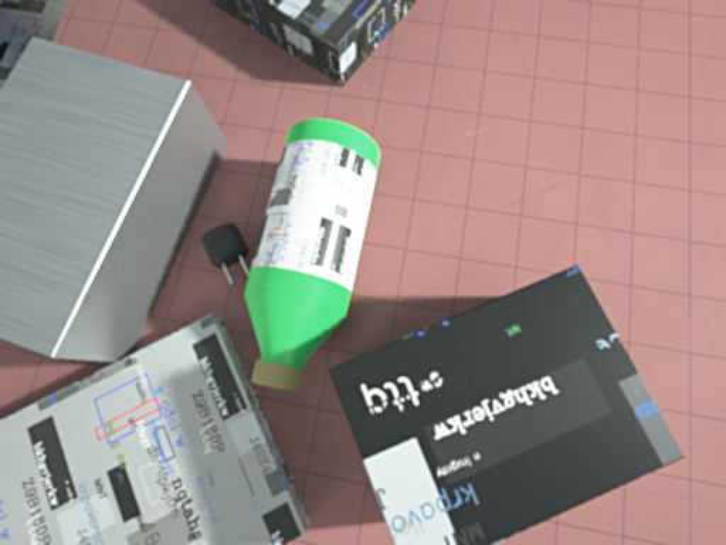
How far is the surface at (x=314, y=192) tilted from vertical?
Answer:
87°
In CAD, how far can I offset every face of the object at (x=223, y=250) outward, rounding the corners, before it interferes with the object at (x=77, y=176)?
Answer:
1.8 centimeters
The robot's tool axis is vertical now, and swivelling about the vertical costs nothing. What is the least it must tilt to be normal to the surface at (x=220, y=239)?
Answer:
1°
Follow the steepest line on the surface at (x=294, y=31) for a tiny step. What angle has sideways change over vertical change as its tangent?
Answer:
0°
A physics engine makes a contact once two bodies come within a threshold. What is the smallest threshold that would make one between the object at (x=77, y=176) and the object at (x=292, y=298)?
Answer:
5.6 centimeters
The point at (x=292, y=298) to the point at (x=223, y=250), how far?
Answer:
8.2 centimeters
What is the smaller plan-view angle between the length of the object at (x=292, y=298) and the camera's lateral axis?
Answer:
79°
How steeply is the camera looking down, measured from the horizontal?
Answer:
76°
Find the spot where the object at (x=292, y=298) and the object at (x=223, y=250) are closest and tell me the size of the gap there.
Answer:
1.2 centimeters
